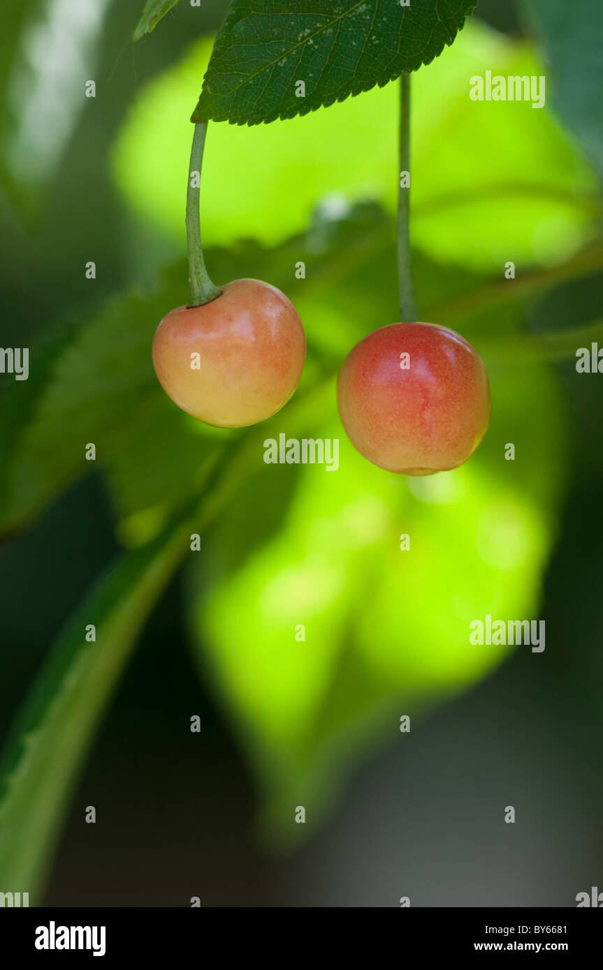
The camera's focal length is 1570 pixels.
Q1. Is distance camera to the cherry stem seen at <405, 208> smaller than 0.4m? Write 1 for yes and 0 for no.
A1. 1

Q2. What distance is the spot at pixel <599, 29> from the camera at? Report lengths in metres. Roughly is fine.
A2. 0.21m

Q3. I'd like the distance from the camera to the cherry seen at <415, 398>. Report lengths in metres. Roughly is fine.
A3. 0.20m

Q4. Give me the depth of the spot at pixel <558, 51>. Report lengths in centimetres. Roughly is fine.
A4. 21cm

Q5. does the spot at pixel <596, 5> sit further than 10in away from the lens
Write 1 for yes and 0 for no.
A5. 0

